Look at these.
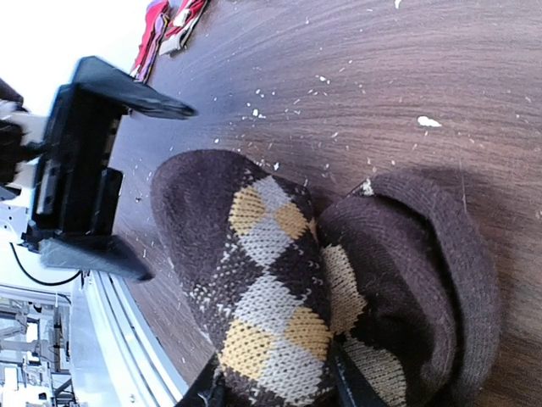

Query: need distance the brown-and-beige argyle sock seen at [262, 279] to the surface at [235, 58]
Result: Approximately 0.189 m.
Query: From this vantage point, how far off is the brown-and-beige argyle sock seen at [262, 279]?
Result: The brown-and-beige argyle sock seen at [262, 279] sits about 0.073 m away.
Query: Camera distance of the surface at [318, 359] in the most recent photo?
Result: Around 0.063 m.
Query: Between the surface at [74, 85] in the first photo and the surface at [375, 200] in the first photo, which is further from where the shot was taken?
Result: That's the surface at [74, 85] in the first photo.
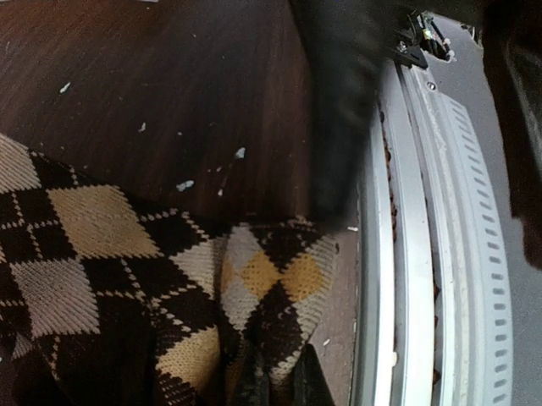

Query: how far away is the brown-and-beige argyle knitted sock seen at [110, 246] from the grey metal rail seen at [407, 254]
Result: I'd say 0.145 m.
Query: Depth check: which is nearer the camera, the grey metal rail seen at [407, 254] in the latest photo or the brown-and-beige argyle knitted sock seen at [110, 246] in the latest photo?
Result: The brown-and-beige argyle knitted sock, by the look of it.
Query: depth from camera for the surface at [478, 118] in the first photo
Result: Roughly 0.077 m from the viewpoint.
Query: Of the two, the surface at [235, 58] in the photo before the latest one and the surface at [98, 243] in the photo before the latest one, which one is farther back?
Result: the surface at [235, 58] in the photo before the latest one
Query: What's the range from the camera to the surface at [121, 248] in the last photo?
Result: Close to 0.095 m.
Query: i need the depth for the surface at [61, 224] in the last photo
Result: About 0.090 m.
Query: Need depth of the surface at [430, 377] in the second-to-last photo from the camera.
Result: About 0.063 m.
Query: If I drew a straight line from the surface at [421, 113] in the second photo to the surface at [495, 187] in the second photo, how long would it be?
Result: Looks like 0.095 m.
